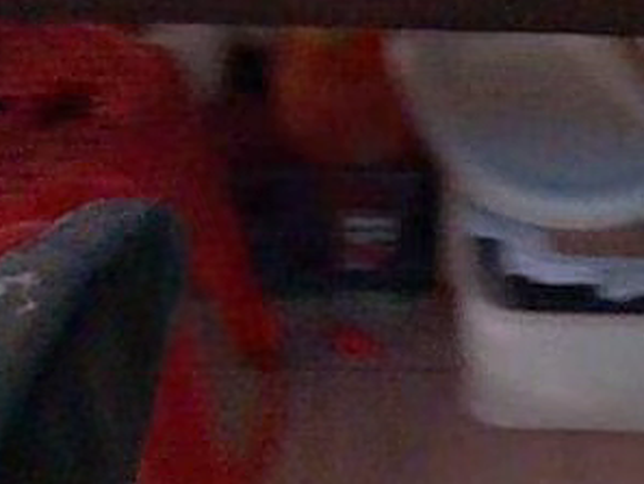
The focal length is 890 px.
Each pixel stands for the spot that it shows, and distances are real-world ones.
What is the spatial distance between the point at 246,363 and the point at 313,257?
142 millimetres

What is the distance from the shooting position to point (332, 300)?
104.4cm

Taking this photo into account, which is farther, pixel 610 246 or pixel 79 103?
pixel 610 246

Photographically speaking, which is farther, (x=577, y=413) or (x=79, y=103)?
(x=577, y=413)

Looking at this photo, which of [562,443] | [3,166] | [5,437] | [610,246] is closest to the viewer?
[5,437]

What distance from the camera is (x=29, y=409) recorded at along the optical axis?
6.8 centimetres

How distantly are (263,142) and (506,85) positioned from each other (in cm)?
25.9

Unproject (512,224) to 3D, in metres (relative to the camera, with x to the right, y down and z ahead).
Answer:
(0.175, -0.016, 0.798)

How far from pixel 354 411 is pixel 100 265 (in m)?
0.893

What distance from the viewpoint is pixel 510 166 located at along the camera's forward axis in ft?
2.685

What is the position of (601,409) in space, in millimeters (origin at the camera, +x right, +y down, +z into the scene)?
(284, 169, 885)

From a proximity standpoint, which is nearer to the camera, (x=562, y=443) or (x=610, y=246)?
(x=610, y=246)

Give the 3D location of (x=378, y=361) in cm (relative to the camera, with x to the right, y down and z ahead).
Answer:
(6.5, 13.2, 99.6)

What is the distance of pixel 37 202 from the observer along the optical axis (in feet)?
1.754

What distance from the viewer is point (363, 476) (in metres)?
0.905

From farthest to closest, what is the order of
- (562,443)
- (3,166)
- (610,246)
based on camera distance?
(562,443) → (610,246) → (3,166)

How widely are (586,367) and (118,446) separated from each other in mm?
810

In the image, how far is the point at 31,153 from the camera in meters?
0.563

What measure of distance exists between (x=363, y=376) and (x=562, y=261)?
0.292 metres

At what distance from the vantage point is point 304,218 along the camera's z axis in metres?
0.973

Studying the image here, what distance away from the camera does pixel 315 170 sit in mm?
934

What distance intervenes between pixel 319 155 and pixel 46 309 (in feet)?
2.814

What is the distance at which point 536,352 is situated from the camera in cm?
82.7
